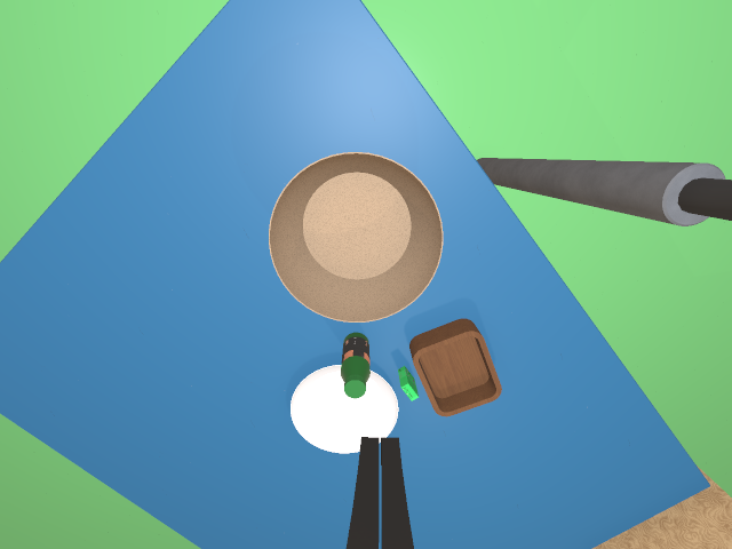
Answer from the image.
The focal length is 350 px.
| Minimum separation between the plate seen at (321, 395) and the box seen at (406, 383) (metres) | 0.023 meters |
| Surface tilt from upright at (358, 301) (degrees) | 15 deg |
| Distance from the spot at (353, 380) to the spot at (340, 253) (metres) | 0.190 meters |
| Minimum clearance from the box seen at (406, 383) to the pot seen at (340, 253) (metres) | 0.152 meters |
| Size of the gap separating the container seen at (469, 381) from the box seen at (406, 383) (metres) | 0.013 meters |
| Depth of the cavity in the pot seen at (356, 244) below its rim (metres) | 0.098 meters |
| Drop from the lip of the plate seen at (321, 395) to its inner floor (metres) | 0.016 meters |
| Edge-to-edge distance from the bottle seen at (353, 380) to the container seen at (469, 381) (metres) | 0.069 meters |
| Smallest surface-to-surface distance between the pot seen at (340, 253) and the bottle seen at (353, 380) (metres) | 0.070 meters |
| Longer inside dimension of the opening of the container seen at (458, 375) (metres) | 0.124 meters |
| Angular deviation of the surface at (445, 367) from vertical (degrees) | 90 deg |
